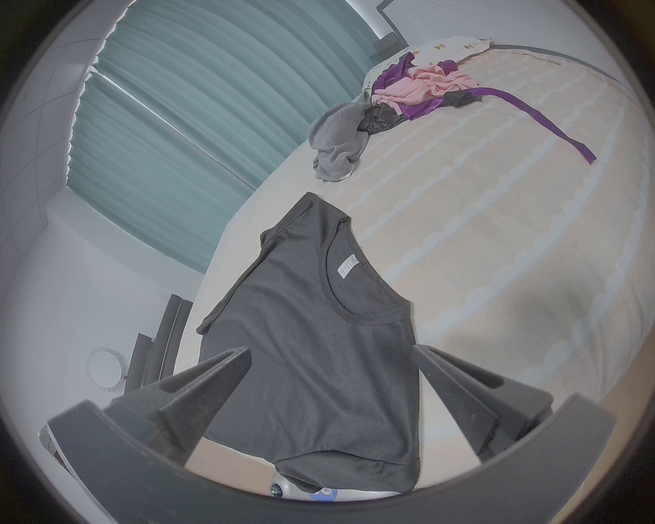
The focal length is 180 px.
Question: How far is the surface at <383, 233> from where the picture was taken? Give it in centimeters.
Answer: Approx. 22.7cm

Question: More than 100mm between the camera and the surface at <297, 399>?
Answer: Yes

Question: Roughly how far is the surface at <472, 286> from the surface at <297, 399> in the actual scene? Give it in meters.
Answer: Approx. 0.224m

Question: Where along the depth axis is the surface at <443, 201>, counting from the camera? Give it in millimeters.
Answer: Approx. 185mm

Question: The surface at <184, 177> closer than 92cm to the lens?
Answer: No

